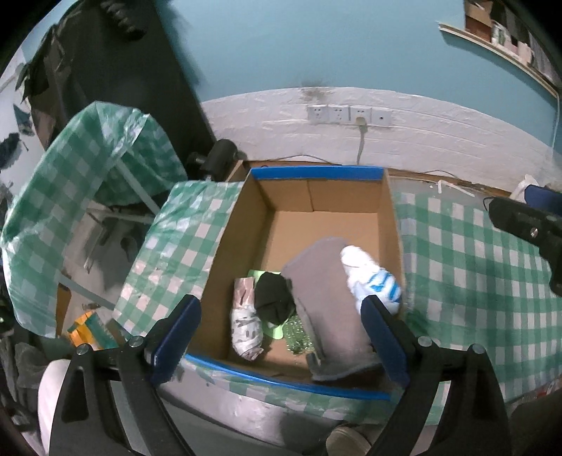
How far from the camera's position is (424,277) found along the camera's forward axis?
28.2 cm

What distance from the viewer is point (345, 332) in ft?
0.674

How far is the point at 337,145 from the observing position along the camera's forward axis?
87.3 centimetres

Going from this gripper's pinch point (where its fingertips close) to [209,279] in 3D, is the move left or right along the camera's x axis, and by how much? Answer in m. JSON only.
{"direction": "left", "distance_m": 0.088}

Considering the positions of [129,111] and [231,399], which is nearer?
[129,111]

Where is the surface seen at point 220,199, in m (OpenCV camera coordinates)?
(-0.137, -0.085, 0.486)

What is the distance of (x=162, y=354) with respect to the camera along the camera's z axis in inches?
2.47

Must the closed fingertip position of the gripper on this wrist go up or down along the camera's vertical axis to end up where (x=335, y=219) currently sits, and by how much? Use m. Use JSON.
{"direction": "up", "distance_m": 0.067}

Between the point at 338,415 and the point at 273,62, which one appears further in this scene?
the point at 273,62

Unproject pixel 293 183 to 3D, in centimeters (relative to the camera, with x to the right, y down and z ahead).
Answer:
(2.3, -9.1, 36.1)

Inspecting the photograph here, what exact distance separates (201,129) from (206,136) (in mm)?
54

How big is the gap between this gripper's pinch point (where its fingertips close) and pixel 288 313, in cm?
17.1

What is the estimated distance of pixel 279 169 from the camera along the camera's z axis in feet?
1.120

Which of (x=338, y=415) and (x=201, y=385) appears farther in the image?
(x=201, y=385)

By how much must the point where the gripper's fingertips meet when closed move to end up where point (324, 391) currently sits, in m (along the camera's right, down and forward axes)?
(0.042, 0.110, 0.029)

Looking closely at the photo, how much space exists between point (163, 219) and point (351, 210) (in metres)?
0.434

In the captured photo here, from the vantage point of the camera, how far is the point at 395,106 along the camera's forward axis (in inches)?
24.33

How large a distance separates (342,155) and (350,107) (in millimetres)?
251

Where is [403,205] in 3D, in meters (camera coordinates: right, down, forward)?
(0.234, -0.058, 0.356)

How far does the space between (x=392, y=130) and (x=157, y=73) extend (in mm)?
971

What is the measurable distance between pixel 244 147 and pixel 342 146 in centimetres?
49.0

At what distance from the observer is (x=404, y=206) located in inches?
13.94

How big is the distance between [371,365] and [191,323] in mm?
176

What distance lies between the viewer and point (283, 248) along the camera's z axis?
387 mm

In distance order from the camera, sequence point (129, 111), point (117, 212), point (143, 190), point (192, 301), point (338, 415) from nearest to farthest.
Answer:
point (192, 301) → point (338, 415) → point (129, 111) → point (143, 190) → point (117, 212)

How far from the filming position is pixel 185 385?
0.591 meters

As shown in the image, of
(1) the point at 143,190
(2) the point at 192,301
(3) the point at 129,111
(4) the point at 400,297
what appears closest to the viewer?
(2) the point at 192,301
